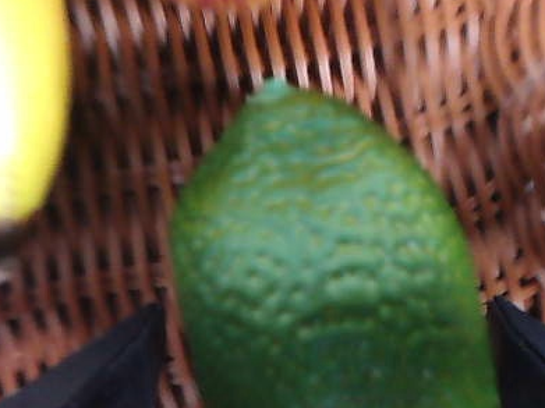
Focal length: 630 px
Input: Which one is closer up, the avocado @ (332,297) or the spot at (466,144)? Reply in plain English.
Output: The avocado @ (332,297) sits closer.
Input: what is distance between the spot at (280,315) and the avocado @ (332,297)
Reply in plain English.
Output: About 8 millimetres, straight-line.
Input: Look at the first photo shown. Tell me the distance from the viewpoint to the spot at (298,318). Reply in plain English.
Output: Estimated at 96 millimetres.
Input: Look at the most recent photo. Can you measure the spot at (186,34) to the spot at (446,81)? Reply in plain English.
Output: Roughly 62 millimetres.
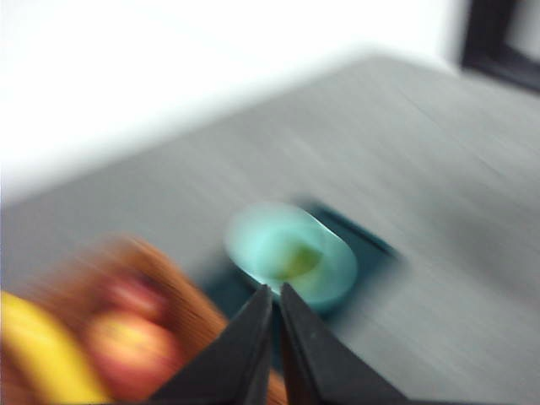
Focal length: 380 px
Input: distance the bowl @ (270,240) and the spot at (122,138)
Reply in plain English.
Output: Best guess: 394 millimetres.
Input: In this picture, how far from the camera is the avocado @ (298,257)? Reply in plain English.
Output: About 515 millimetres from the camera.
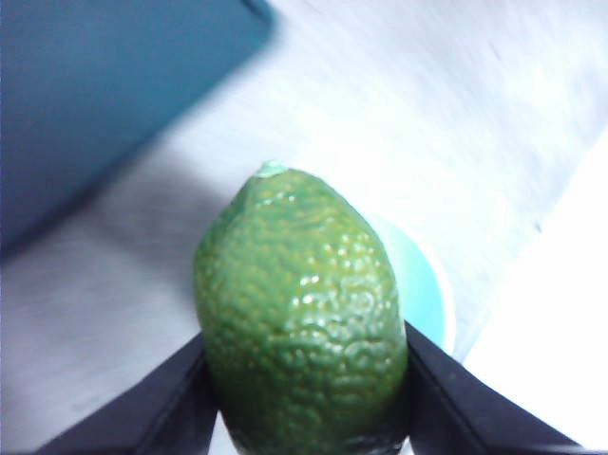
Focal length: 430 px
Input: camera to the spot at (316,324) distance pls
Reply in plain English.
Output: The camera is 79 millimetres from the spot at (316,324).
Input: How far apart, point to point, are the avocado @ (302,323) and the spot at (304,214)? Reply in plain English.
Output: roughly 22 millimetres
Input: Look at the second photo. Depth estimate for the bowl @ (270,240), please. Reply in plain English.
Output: Roughly 544 millimetres.
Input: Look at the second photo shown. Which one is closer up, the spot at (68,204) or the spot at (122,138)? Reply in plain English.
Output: Looks like the spot at (68,204).
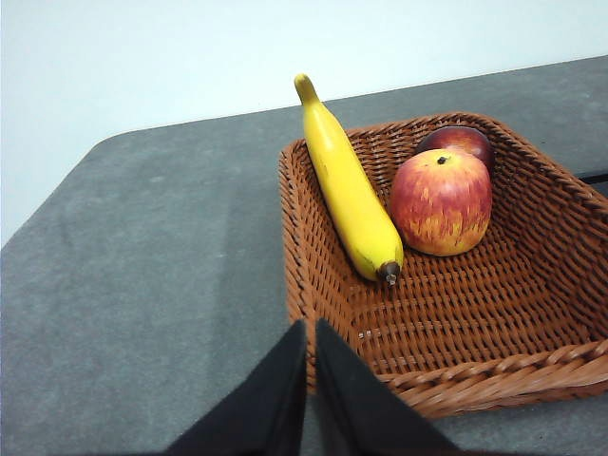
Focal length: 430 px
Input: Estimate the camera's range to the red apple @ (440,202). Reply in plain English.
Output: I'd say 281 millimetres.
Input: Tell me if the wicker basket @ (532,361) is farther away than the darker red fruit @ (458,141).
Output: no
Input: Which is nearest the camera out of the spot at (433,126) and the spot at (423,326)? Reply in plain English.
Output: Pretty sure it's the spot at (423,326).
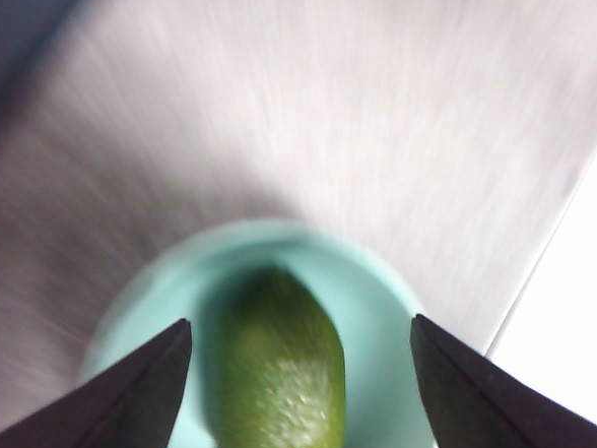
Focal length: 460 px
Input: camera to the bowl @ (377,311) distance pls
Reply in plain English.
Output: Around 181 millimetres.
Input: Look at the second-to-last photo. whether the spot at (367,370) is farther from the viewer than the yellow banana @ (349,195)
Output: no
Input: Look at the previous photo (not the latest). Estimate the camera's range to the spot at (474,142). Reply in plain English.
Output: About 330 millimetres from the camera.
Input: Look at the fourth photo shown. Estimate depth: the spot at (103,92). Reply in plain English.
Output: Looks like 674 millimetres.
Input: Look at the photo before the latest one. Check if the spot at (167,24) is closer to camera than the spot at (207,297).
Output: no
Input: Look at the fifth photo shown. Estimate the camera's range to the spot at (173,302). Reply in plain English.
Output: Its depth is about 187 millimetres.
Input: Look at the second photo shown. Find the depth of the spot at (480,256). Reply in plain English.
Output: Estimated at 517 millimetres.
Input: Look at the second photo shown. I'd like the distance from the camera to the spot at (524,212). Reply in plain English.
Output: 586 millimetres.
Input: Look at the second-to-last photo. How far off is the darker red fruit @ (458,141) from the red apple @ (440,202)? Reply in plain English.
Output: roughly 76 millimetres
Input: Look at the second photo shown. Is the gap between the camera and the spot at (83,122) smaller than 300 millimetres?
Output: no
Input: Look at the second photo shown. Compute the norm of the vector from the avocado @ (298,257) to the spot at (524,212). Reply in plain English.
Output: Somewhere around 360 millimetres.
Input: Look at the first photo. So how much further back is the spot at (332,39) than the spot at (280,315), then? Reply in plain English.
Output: Estimated 49 millimetres.
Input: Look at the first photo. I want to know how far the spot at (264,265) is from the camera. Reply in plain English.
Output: It's 98 millimetres away.
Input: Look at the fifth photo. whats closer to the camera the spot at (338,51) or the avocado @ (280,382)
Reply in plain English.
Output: The avocado @ (280,382) is nearer.
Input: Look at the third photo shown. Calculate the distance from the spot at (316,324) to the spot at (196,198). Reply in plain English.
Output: Around 206 millimetres, point to point.
